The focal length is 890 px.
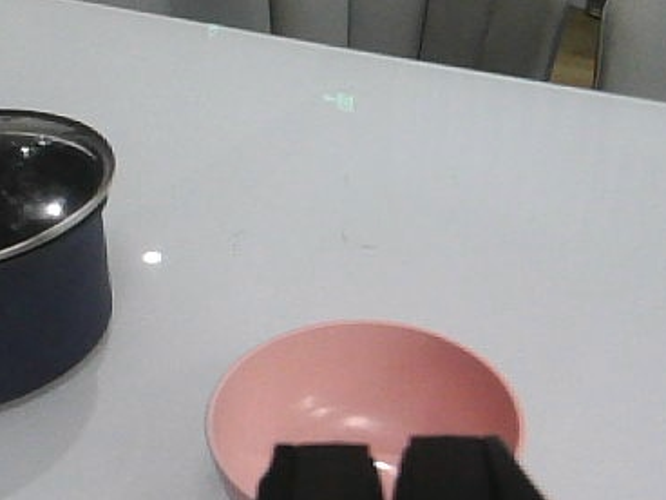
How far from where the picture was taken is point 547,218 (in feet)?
2.150

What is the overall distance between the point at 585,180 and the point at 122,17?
0.612 meters

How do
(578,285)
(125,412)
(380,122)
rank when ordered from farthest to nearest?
(380,122)
(578,285)
(125,412)

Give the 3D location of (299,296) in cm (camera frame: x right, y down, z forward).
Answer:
(-2.1, 2.9, 55.8)

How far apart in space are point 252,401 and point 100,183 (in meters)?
0.153

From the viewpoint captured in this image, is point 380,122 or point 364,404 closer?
point 364,404

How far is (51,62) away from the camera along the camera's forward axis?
0.922 metres

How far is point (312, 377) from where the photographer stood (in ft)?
1.398

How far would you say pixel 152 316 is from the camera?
0.536 meters

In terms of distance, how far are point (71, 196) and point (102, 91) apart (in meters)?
0.413

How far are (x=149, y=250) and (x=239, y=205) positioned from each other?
0.288ft

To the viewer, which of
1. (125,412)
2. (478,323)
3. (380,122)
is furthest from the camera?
(380,122)

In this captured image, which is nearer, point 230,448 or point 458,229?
point 230,448

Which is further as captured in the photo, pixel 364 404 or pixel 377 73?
pixel 377 73

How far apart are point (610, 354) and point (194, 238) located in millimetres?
287

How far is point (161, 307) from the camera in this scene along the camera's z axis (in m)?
0.544

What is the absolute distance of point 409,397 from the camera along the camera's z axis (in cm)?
44.0

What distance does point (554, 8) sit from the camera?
1231 millimetres

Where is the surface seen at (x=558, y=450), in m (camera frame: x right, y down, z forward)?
(0.113, 0.100, 0.440)

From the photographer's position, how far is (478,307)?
55.2cm

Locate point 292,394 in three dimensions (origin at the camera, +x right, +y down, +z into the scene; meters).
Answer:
(-0.019, 0.067, 0.416)

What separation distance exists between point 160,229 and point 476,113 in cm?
34.6

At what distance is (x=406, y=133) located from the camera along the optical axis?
0.787 m
